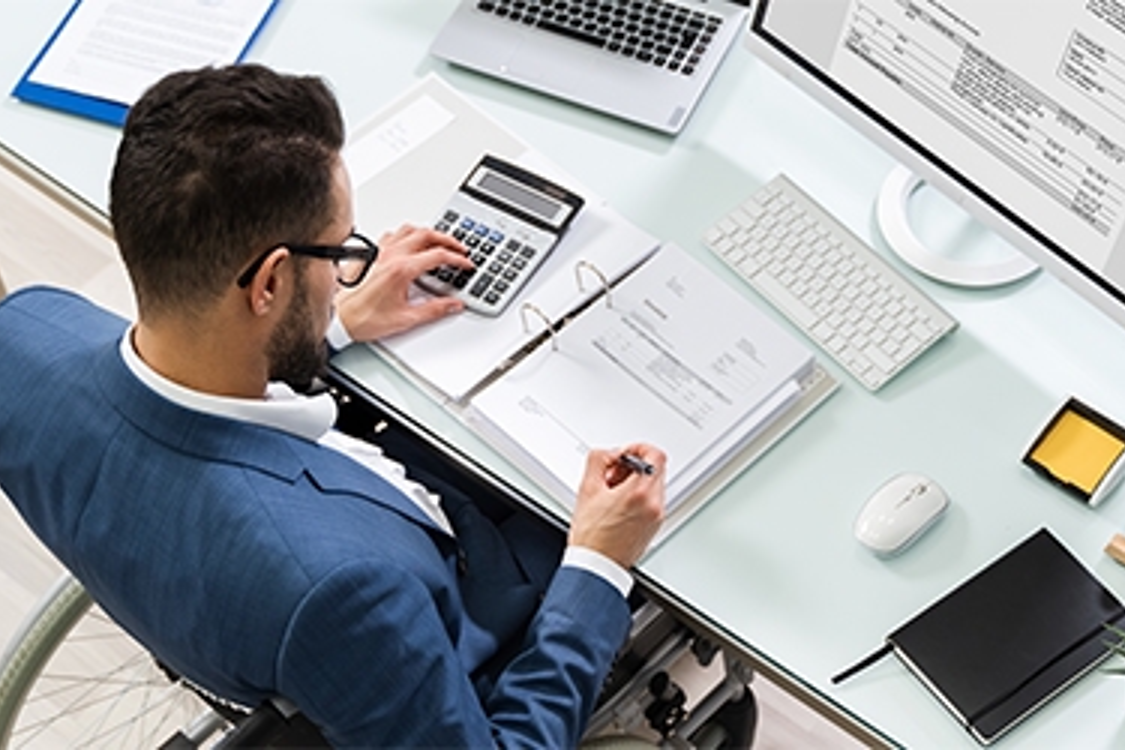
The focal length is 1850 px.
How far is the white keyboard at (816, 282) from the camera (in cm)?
197.4
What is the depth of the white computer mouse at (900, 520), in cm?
179.9
